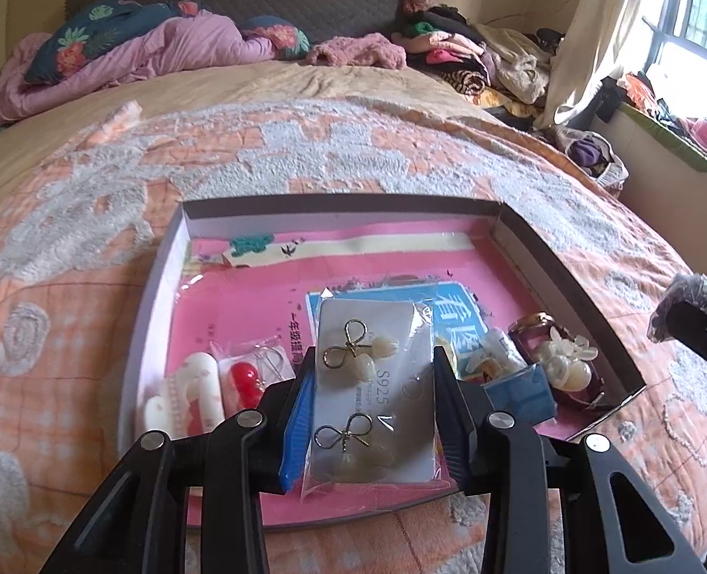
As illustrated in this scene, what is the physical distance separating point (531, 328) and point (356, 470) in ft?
0.51

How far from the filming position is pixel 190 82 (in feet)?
2.59

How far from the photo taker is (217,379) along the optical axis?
0.488 feet

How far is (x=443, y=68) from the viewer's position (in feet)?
4.14

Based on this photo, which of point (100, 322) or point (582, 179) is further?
point (582, 179)

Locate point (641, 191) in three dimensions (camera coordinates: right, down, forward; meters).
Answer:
(1.427, -0.470, 1.132)

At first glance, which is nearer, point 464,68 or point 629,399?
point 629,399

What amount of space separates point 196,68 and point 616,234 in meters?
1.39

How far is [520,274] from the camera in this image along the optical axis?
275 millimetres

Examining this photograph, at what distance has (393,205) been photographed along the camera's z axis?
0.28 meters

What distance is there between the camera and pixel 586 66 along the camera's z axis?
1.05 meters

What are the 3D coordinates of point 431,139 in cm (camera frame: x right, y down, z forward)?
(13.4, -25.8, 52.6)

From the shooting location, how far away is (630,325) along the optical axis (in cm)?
23.5

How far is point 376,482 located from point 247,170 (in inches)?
13.71

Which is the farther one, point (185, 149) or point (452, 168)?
point (452, 168)

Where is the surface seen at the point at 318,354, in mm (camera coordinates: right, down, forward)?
(-12, 22, 108)

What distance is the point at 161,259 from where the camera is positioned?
0.19 meters

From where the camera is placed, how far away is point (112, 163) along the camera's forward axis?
1.136 ft

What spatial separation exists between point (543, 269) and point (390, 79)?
3.260 feet

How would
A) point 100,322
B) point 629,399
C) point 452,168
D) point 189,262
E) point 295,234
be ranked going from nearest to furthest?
point 629,399
point 100,322
point 189,262
point 295,234
point 452,168

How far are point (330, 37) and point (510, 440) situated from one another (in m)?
1.95

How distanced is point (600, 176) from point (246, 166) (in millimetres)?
1452

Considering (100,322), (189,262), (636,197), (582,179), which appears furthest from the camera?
(636,197)
